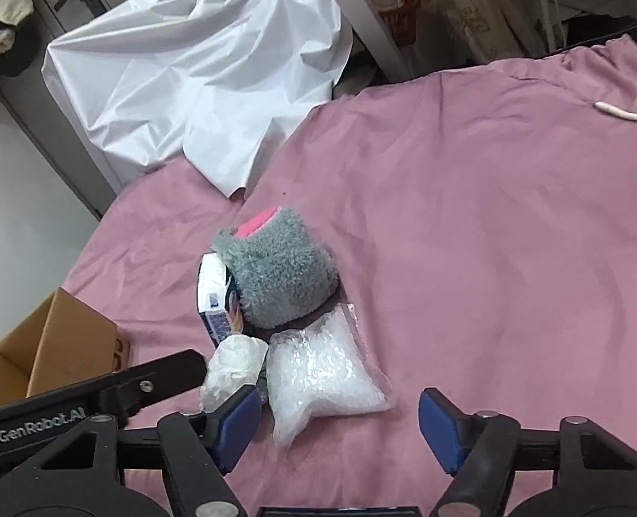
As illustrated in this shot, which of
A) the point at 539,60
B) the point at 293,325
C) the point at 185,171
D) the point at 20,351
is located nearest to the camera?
the point at 293,325

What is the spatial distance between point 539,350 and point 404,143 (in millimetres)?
243

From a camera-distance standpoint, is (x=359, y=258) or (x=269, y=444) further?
(x=359, y=258)

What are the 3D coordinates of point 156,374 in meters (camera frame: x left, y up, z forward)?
(0.067, -0.046, 0.154)

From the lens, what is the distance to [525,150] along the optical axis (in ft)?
1.030

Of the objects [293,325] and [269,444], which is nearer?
[269,444]

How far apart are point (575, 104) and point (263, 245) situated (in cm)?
33.0

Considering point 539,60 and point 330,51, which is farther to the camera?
point 330,51

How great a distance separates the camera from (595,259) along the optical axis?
0.217 meters

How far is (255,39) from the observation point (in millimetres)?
645

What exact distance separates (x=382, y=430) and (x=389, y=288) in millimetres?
98

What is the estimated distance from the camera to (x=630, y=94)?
29.4 centimetres

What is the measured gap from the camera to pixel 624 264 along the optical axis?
0.203 m

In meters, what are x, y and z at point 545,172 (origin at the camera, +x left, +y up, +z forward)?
(-0.178, 0.072, 0.288)

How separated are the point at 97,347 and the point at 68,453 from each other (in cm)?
29.0

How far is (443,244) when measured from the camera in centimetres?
27.6

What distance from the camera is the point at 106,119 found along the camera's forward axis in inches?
26.18

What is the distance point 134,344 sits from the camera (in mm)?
366

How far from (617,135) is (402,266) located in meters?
0.237

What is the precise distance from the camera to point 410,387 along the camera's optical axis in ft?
0.690

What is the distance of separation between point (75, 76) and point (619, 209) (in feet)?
2.861

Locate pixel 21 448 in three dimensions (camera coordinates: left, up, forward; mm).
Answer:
(99, -59, 98)

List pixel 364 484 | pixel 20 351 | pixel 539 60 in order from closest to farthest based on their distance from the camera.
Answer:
pixel 364 484 < pixel 20 351 < pixel 539 60
